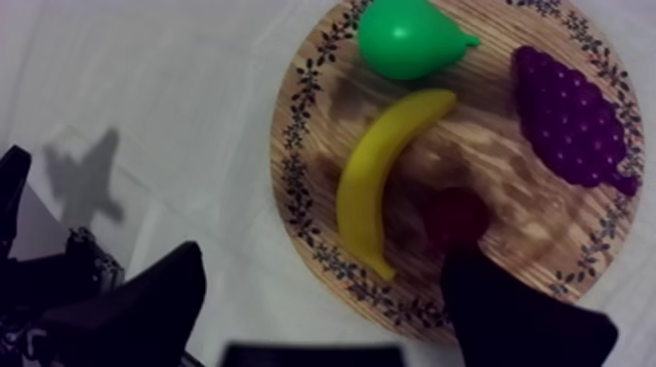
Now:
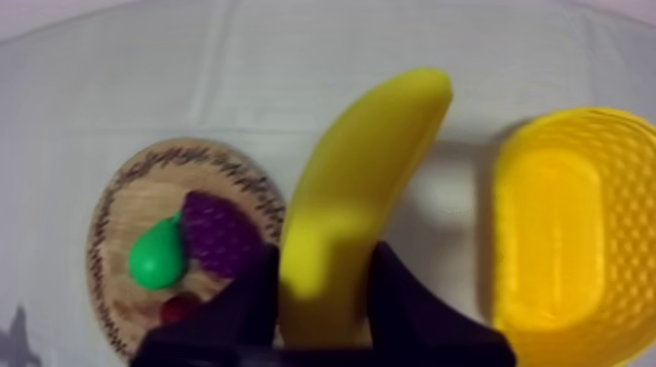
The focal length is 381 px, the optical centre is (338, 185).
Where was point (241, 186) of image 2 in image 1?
[600, 69]
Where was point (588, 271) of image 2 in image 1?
out of view
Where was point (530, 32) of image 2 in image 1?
out of view
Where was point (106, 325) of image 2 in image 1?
[288, 190]
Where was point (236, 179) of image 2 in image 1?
[594, 57]
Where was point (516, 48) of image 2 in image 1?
out of view
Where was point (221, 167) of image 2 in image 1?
[573, 33]
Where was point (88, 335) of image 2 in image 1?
[235, 196]
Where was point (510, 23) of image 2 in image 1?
out of view
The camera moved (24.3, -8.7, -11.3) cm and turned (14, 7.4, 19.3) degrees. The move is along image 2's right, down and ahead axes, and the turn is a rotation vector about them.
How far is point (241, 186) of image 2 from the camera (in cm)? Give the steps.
Match in image 1: (600, 69)
Lens distortion: too large to triangulate
Depth by eye ≈ 39.5 cm
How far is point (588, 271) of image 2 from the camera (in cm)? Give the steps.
Match in image 1: out of view, so can't triangulate
Depth by eye ≈ 32.7 cm
